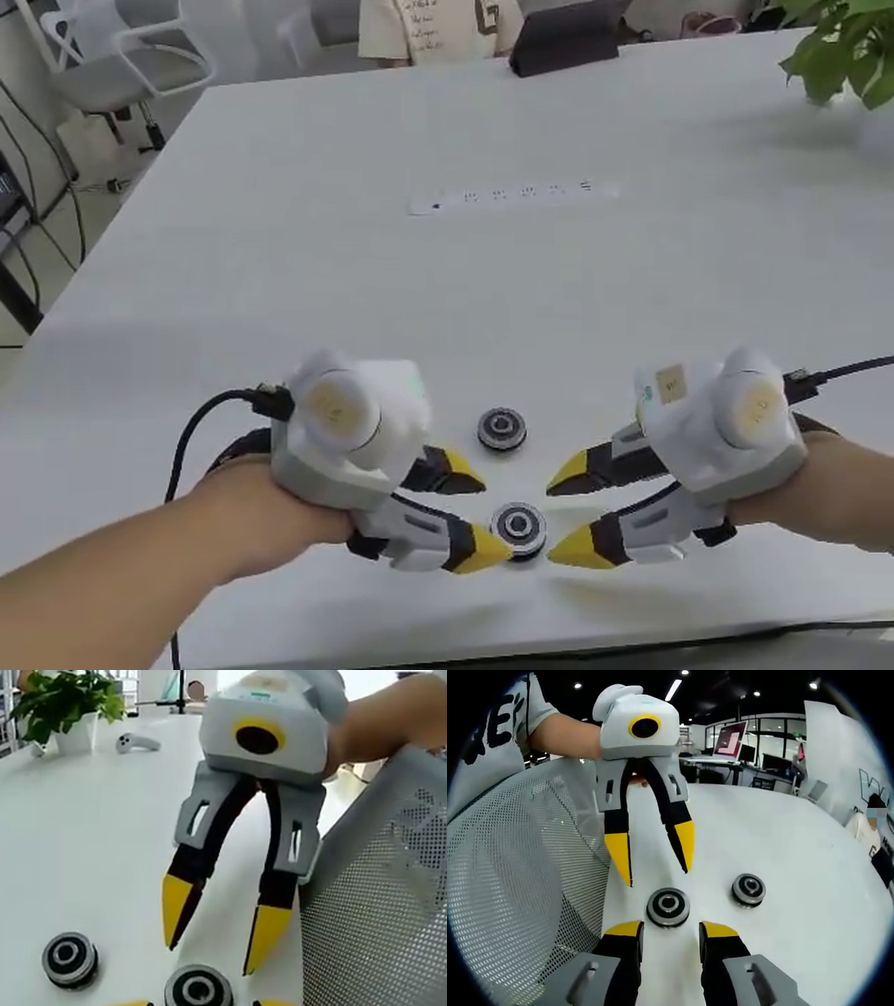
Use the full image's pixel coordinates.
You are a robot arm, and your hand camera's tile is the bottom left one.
When the spot at (100, 863) and the wheel at (198, 995) are compared by distance to the camera, the closer is the wheel at (198, 995).
The estimated depth of the spot at (308, 975) from the camera is 7.0 in.
In this image, the depth of the spot at (138, 847) is roughly 11.2 in.
Seen from the camera, of the spot at (270, 908) and the spot at (233, 896) the further one is the spot at (233, 896).
The spot at (354, 926) sits 7.3 in from the camera.
